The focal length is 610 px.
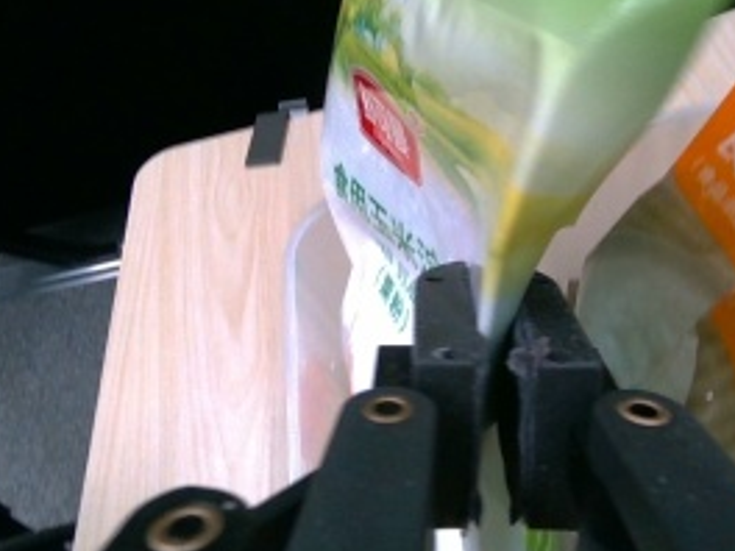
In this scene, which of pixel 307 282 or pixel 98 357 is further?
pixel 98 357

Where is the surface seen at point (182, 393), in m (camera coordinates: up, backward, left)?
(-0.055, -0.289, 0.085)

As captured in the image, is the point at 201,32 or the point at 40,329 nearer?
the point at 201,32

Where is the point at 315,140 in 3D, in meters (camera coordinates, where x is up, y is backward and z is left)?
(0.082, -0.370, 0.030)

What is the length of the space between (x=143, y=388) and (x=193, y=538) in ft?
0.840

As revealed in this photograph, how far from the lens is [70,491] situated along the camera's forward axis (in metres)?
1.019

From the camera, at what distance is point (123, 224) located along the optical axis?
1287 mm

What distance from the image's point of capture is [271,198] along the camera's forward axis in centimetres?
35.0

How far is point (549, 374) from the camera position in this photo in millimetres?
74

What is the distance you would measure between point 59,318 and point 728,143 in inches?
50.77

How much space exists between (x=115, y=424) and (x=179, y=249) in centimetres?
10.0

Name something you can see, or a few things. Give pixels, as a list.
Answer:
- green bag [499, 87]

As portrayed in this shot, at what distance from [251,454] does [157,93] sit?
0.788 metres

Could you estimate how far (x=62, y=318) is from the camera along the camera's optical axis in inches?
48.57

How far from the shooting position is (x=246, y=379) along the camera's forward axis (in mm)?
285

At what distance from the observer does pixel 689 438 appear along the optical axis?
0.205 ft

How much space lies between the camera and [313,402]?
0.178 metres

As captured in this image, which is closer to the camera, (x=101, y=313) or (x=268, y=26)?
(x=268, y=26)
